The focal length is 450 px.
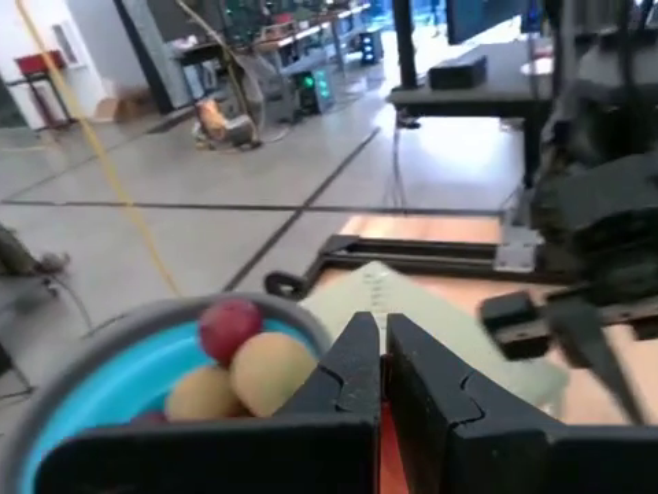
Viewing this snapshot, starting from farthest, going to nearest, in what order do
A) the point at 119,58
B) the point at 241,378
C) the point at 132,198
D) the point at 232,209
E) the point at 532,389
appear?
1. the point at 119,58
2. the point at 132,198
3. the point at 232,209
4. the point at 532,389
5. the point at 241,378

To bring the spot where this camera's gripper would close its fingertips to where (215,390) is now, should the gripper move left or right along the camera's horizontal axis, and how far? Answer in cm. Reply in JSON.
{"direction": "left", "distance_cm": 8.5}

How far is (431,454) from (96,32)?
23.383 feet

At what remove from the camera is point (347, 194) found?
3068mm

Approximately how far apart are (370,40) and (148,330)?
6.224m

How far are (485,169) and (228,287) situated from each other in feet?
6.121

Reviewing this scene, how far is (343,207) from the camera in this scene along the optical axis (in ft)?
9.578

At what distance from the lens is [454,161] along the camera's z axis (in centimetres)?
319.1

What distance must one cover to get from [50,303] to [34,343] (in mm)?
381

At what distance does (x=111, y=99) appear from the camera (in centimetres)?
624.6

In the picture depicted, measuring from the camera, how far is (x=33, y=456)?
265 mm

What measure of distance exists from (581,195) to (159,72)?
6.498 meters

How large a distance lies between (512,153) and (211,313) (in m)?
3.226

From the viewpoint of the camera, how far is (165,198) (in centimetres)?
374.7

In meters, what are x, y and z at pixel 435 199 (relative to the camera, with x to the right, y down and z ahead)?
(0.664, -0.294, 2.754)

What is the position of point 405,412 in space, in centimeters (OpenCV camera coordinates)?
(1.5, 3.2, 8.4)

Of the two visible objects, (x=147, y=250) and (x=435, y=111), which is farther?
(x=147, y=250)

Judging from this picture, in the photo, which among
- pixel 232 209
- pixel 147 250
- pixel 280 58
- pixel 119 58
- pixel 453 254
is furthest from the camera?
pixel 119 58

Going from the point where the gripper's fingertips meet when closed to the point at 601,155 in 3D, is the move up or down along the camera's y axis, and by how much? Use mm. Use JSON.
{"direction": "up", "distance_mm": 77}

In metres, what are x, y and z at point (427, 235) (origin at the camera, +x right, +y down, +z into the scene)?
(0.178, -0.021, 0.800)

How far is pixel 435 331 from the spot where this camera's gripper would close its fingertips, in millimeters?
283

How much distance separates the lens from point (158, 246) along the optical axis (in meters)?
3.019

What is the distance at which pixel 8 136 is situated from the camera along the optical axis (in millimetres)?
6288

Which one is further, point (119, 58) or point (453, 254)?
point (119, 58)

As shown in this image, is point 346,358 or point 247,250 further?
point 247,250

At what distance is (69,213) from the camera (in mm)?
3908

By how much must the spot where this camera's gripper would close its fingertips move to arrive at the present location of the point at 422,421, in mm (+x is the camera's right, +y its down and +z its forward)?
(3, 9, -36)
